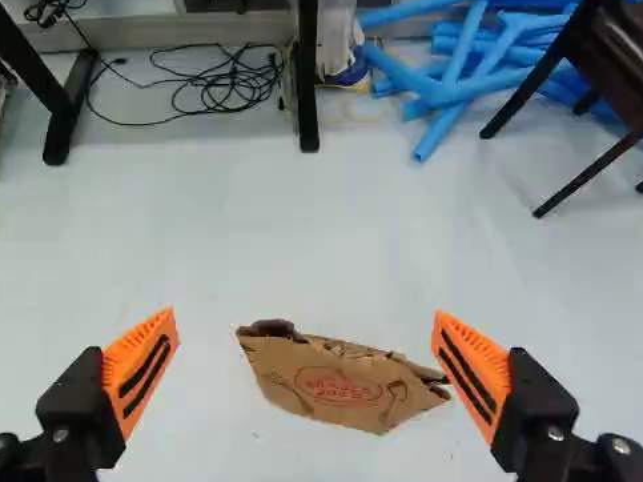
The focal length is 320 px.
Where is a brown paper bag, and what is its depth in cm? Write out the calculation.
Position in the image: (344, 384)
Endpoints: (246, 354), (430, 408)
Apparent span = sqrt((430 - 246)^2 + (408 - 354)^2) = 192 px
Actual span: about 33.3 cm
Distance = focal length * actual span / apparent span = 320 * 33.3 / 192 = 55.5 cm
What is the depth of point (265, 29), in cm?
129.9
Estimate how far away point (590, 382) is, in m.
0.831
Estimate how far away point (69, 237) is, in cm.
96.4
